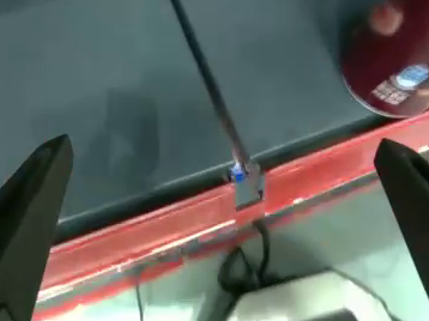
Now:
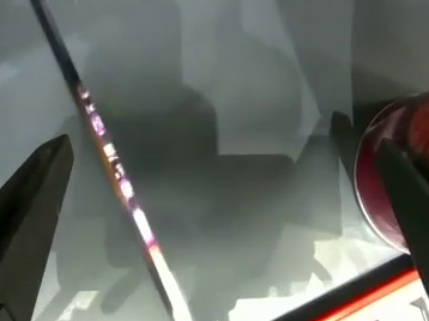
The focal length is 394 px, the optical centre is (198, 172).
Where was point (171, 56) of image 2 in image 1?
out of view
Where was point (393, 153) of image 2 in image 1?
on the gripper
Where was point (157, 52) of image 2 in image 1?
out of view
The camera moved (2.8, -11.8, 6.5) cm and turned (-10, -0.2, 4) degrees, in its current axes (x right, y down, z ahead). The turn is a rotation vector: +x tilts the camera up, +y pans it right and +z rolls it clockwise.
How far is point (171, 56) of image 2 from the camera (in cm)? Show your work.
In image 1: out of view, so can't triangulate
Depth ≈ 16.0 cm
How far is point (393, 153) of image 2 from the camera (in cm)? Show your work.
In image 1: it moves with the camera, so can't triangulate
Depth ≈ 12.3 cm
